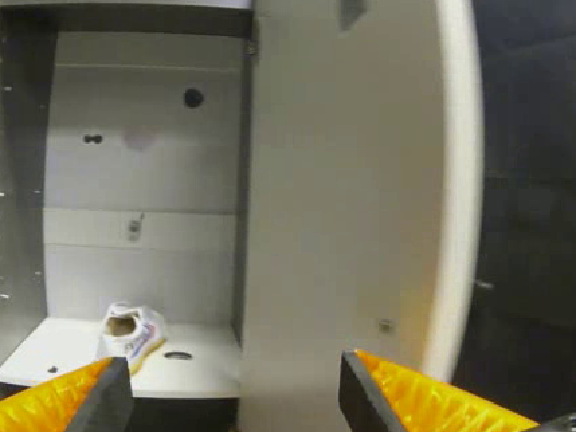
> Looking at this photo, what's the depth of the white shoe at (x=130, y=333) (mm)?
The distance from the camera to the white shoe at (x=130, y=333) is 664 mm.
> Can you tell if the point at (x=3, y=309) is closer to the camera than the point at (x=49, y=240)? (yes/no)
yes
> Determine whether the tall grey shoe cabinet at (x=14, y=184) is located at a distance greater than 1000 mm from the camera. (yes/no)
no
> Need the closer of the point at (x=27, y=120) and the point at (x=541, y=334) to the camera.
Of the point at (x=27, y=120) and the point at (x=541, y=334), nearest the camera position is the point at (x=27, y=120).
> Give an estimate of the distance between the tall grey shoe cabinet at (x=14, y=184) and the white shoe at (x=130, y=333). Measure in mm.
The 3D distance between the tall grey shoe cabinet at (x=14, y=184) and the white shoe at (x=130, y=333) comes to 328 mm.
> Tell me the distance from the camera to the point at (x=551, y=354). Measure in mm.
The point at (x=551, y=354) is at a depth of 836 mm.
